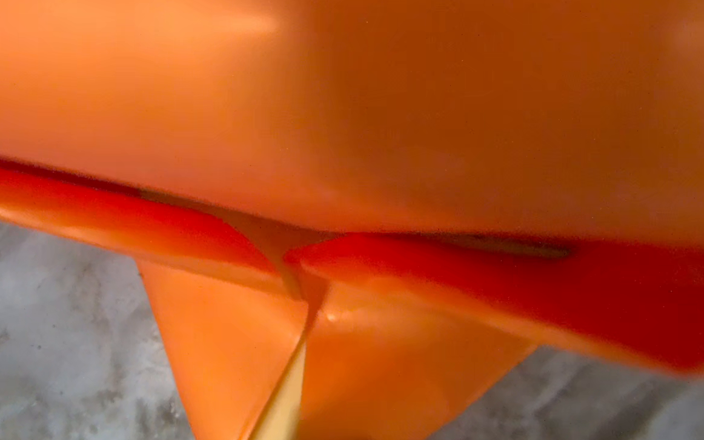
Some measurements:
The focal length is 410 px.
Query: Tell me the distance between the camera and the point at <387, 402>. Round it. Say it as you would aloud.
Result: Nine centimetres.
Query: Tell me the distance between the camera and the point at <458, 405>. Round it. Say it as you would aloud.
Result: Nine centimetres.
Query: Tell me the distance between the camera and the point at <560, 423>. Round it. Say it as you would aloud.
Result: Nine centimetres.
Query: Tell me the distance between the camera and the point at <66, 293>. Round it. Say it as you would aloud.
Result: Eleven centimetres.
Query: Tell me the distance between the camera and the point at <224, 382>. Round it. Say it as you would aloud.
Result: Ten centimetres.
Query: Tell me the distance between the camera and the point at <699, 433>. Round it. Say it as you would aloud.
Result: Nine centimetres.
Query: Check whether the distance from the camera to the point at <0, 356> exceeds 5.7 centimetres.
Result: Yes.
